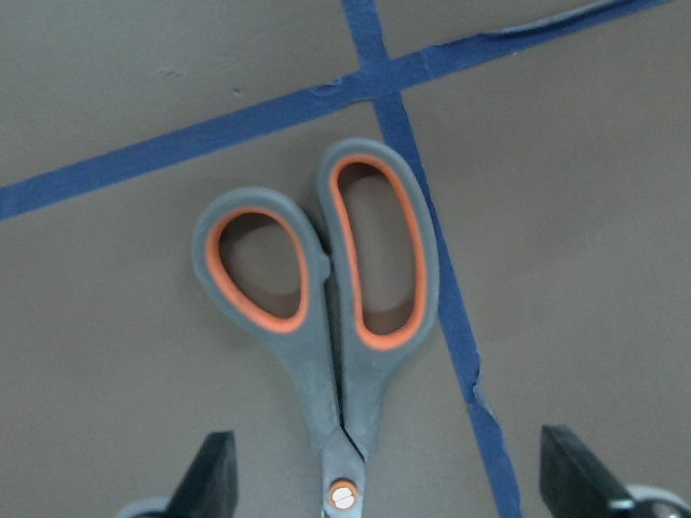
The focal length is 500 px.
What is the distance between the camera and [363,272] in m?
0.171

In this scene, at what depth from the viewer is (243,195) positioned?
164mm

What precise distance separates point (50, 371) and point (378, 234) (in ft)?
0.402

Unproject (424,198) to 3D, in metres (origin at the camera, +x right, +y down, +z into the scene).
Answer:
(0.026, -0.021, 0.168)

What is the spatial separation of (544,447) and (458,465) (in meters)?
0.047

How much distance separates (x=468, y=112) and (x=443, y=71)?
0.015m

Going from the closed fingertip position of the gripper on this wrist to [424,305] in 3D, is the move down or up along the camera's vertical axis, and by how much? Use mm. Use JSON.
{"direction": "up", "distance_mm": 43}

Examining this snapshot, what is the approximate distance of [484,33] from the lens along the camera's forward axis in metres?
0.161

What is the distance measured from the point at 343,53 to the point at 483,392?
0.125 meters

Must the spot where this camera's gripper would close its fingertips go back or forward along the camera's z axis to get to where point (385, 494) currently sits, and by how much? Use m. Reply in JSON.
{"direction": "forward", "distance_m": 0.023}

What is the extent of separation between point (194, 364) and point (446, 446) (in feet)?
0.309

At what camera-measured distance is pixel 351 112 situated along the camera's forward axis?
164 millimetres

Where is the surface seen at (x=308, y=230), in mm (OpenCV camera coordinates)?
(-13, -10, 166)

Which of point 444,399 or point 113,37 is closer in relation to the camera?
point 113,37

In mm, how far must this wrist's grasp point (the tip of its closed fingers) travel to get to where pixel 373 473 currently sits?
29

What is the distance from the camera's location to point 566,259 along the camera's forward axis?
17.3 cm

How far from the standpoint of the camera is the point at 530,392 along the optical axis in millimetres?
179

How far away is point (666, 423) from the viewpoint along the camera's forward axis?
0.598 feet

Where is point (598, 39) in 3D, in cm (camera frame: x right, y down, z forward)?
(8.2, -7.2, 16.3)

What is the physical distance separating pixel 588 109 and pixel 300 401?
13.9cm

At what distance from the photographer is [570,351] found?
6.98 inches

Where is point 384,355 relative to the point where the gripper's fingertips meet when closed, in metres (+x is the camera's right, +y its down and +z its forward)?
(0.000, -0.026, 0.008)

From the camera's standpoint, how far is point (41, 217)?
0.165m
